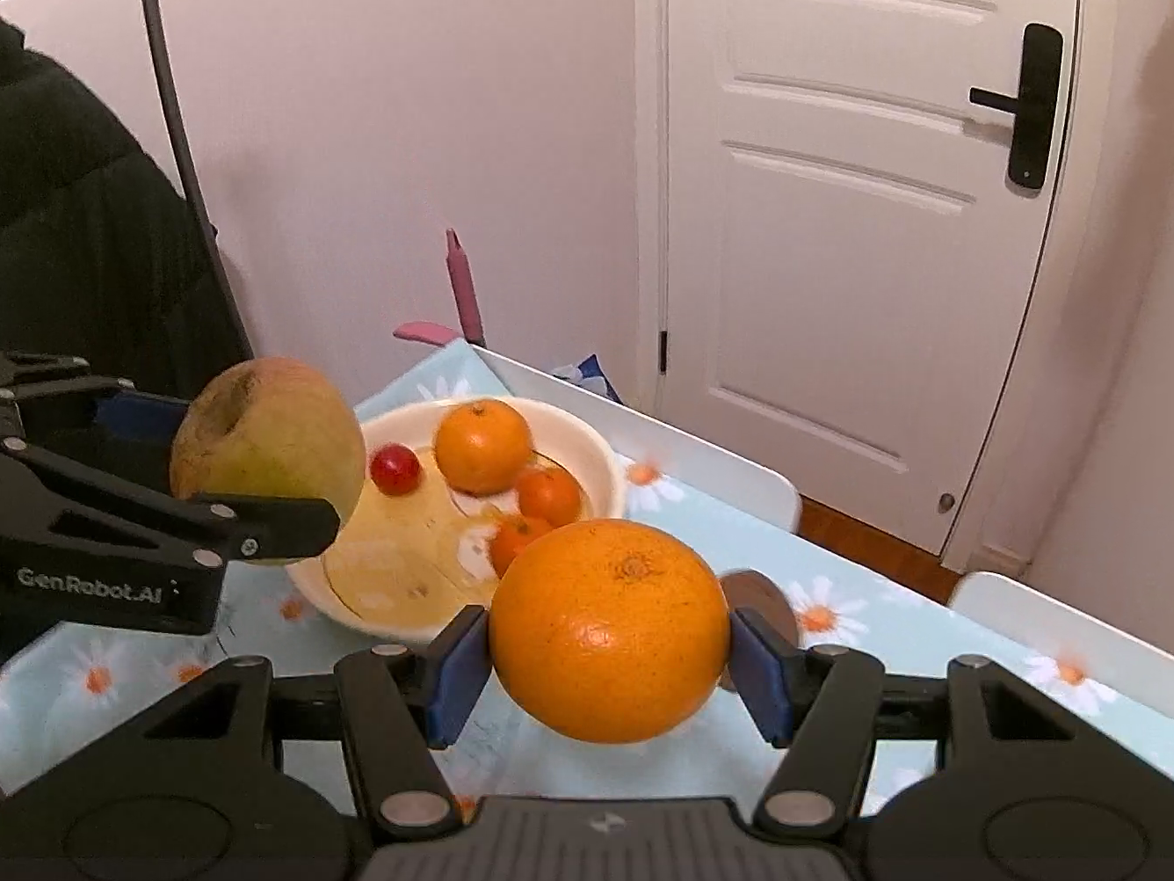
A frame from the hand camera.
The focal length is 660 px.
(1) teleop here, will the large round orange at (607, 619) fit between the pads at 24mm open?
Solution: no
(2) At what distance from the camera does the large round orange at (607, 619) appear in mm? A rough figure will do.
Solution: 122mm
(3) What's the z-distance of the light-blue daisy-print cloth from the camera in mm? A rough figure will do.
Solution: 287mm
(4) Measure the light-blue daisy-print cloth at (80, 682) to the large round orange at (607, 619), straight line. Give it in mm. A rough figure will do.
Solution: 373mm
